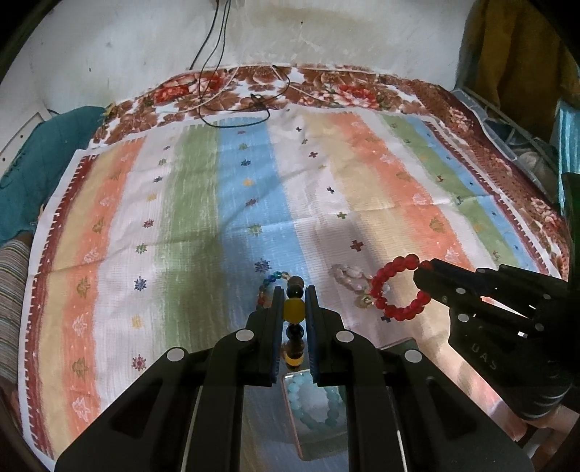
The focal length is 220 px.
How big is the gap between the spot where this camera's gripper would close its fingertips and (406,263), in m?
0.101

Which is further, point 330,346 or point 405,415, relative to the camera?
point 330,346

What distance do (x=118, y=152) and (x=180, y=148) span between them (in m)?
0.226

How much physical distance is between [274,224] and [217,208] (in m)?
0.104

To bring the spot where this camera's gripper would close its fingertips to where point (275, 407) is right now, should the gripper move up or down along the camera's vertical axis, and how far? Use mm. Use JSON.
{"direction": "down", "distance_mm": 154}

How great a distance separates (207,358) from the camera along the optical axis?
68mm

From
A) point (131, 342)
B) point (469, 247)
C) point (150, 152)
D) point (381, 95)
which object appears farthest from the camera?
point (381, 95)

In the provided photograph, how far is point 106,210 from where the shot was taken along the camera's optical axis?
0.336 meters

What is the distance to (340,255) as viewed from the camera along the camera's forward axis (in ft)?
1.041

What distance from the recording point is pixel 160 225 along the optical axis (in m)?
0.328

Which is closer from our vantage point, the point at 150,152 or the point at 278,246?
the point at 278,246

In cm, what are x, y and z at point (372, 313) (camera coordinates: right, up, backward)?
(10.3, -9.8, -27.0)

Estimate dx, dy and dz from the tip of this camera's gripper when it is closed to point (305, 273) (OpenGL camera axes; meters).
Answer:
(0.015, -0.011, -0.170)

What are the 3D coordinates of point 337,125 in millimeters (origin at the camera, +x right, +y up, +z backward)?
(119, 311, -547)

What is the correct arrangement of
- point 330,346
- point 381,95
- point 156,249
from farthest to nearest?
point 381,95 → point 156,249 → point 330,346

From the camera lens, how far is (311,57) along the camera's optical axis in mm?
678

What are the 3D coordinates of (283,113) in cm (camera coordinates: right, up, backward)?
(-2.9, 35.9, -56.2)

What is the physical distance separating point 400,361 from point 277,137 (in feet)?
1.683

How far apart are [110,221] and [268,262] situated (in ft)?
1.069

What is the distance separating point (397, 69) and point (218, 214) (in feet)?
3.460

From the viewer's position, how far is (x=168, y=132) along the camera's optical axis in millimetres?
494

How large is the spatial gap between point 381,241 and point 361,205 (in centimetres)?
7.7

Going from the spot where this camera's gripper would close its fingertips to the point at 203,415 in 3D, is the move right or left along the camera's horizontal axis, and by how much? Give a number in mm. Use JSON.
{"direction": "left", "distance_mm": 23}

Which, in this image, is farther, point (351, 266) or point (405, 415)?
point (351, 266)

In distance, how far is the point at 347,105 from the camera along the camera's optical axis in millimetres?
637

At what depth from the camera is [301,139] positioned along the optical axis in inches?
19.01

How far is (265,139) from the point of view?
1.564ft
